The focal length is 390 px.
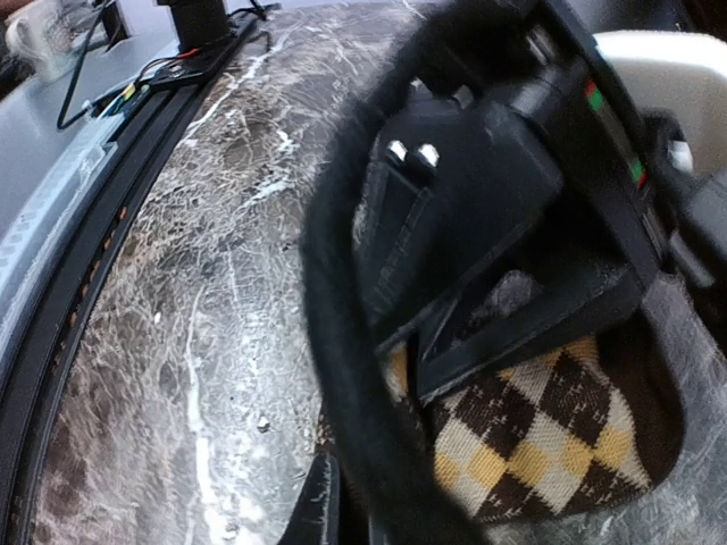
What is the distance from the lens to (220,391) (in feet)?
0.444

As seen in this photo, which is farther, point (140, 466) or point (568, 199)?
point (140, 466)

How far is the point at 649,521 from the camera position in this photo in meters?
0.088

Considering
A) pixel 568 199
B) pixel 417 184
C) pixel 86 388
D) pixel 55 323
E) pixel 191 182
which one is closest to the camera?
pixel 568 199

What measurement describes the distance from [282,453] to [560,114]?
12.5 cm

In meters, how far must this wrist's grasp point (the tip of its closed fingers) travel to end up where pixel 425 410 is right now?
0.036

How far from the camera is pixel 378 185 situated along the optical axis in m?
0.113

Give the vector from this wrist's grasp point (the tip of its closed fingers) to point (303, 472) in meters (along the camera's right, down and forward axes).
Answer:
(-0.017, 0.013, 0.022)

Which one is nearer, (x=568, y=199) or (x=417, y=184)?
(x=568, y=199)

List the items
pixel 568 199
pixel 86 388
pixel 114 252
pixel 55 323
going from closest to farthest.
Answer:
pixel 568 199
pixel 86 388
pixel 55 323
pixel 114 252

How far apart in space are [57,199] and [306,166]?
0.186 m

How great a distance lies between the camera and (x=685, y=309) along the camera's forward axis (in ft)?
0.447

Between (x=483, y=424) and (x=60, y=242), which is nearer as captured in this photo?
(x=483, y=424)

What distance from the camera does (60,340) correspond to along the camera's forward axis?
0.154 m

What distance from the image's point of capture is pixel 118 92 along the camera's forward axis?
33.3 centimetres

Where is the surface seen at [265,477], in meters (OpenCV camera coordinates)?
(-0.029, 0.068, 0.115)

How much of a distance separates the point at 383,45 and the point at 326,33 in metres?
0.083

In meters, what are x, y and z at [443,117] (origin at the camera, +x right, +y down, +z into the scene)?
(0.022, -0.038, 0.088)

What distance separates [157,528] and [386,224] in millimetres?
129

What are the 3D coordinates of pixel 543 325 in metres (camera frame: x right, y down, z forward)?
(0.048, 0.013, 0.090)

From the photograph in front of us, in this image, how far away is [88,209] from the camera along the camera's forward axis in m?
0.213

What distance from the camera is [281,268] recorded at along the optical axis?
0.556ft

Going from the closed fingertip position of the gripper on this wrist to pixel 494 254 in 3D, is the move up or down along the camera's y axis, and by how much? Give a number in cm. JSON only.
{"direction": "up", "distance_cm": 5.6}

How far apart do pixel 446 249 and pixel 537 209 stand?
21mm

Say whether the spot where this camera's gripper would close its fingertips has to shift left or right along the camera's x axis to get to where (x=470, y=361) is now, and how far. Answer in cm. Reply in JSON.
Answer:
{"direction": "right", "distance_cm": 3.2}

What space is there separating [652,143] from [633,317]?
98mm

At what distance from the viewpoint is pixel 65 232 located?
198mm
